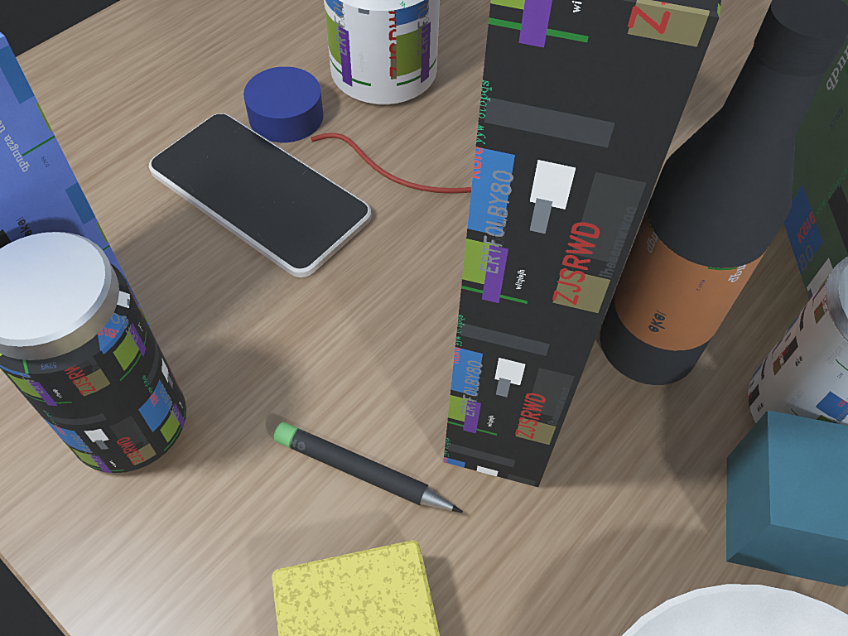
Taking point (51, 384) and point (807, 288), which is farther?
point (807, 288)

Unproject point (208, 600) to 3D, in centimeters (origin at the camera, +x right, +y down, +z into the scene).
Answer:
(-10.8, 14.1, 39.2)

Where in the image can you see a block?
[790,498]

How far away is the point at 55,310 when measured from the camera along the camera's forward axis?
32.5 cm

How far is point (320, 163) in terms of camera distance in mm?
558

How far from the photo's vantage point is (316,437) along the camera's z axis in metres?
0.43

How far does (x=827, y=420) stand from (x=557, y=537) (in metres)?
0.15

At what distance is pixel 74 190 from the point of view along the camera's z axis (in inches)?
14.73

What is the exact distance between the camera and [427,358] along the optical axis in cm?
47.1

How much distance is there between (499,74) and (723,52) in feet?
1.64

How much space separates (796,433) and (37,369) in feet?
1.15

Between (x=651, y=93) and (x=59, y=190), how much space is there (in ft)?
0.93

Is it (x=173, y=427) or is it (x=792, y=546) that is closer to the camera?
(x=792, y=546)

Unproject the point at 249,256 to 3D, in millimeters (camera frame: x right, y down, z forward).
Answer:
(-113, -40, 511)

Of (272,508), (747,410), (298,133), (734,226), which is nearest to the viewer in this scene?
(734,226)

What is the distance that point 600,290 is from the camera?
27.4cm

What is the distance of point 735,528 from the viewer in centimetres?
40.3

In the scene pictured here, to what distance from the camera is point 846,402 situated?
38.0 cm

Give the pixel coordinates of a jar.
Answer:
(85,353)
